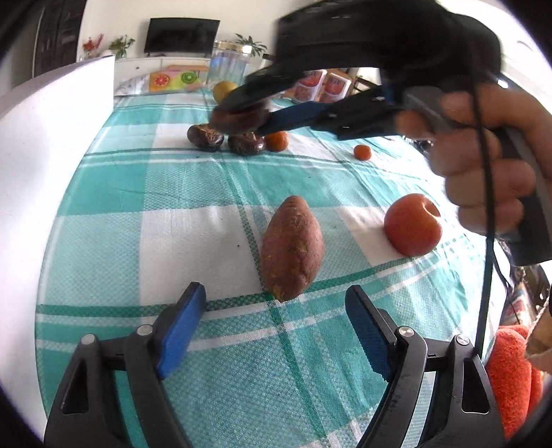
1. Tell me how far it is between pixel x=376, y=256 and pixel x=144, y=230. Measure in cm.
19.4
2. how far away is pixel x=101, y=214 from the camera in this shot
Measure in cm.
12.6
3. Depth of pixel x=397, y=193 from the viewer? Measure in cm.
30.8
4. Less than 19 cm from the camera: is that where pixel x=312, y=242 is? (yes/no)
Yes
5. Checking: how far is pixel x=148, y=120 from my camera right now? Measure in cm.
24.5
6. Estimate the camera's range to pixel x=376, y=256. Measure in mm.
186
